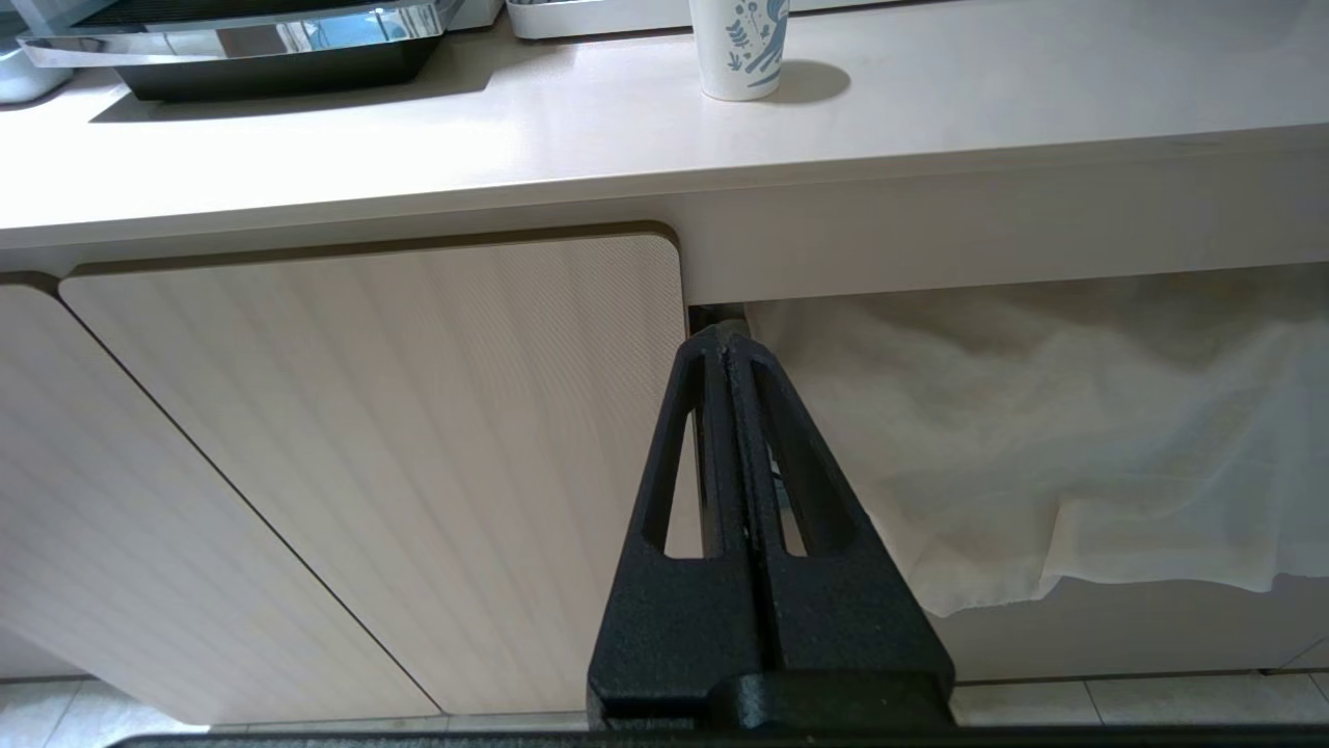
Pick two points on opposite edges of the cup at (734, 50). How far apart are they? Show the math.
True size ≈ 5.4 cm
Endpoints: (698, 50), (783, 50)
Size in the image = 783 − 698 = 85 px
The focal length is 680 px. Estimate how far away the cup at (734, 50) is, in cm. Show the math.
Depth = focal length × true size ÷ size in the image = 680 × 5.4 ÷ 85 = 43.2 cm
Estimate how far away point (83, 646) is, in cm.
82.3
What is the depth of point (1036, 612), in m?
0.82
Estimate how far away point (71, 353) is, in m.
0.47
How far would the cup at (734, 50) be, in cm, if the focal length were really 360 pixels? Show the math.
Depth = focal length × true size ÷ size in the image = 360 × 5.4 ÷ 85 = 22.9 cm
